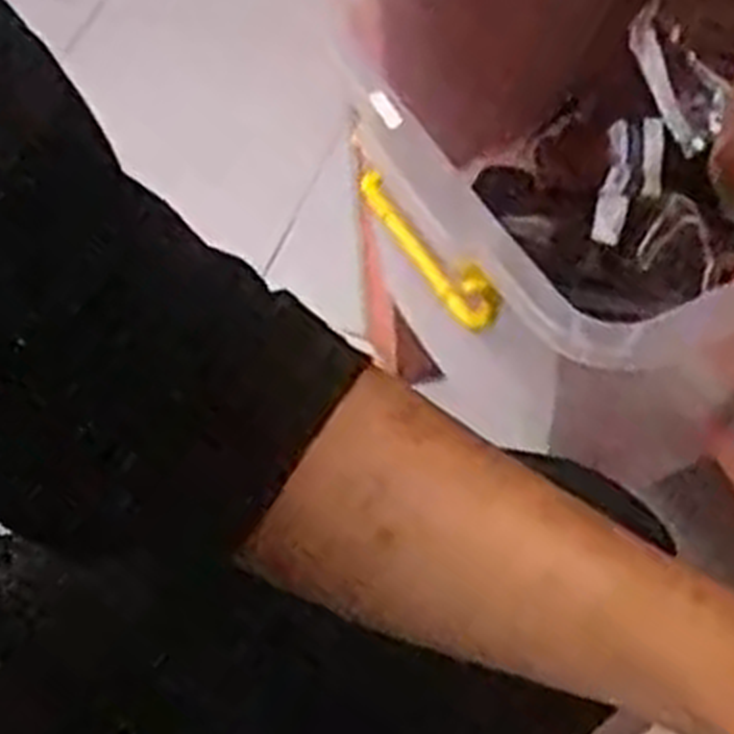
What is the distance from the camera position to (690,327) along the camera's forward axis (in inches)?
25.09

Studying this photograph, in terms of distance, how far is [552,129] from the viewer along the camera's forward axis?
0.80 m

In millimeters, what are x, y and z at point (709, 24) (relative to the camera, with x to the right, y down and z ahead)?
(231, -231, 830)

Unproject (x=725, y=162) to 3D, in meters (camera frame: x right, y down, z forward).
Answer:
(0.218, -0.124, 0.750)

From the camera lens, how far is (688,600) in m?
0.36

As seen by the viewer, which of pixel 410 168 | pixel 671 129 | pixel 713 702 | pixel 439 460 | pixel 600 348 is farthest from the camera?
pixel 671 129

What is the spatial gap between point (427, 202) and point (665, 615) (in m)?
0.28

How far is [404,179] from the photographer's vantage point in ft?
1.97

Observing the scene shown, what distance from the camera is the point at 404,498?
40.6cm

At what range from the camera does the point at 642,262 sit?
0.71 m

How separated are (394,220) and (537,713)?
25.8cm

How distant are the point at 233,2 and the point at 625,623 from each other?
1214mm

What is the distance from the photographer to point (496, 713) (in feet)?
1.83

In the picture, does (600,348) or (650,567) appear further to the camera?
(600,348)

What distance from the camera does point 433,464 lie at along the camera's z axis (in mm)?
408

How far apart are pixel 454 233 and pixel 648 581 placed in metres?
0.25

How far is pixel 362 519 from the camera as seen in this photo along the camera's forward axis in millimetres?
410

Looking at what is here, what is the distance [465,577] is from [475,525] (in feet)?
0.05

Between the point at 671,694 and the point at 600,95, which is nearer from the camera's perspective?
the point at 671,694

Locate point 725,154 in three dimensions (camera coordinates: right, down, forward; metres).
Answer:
(0.217, -0.129, 0.748)

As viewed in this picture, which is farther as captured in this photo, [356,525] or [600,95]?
[600,95]

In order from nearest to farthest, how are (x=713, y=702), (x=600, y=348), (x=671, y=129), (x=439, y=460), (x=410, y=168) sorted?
(x=713, y=702)
(x=439, y=460)
(x=600, y=348)
(x=410, y=168)
(x=671, y=129)
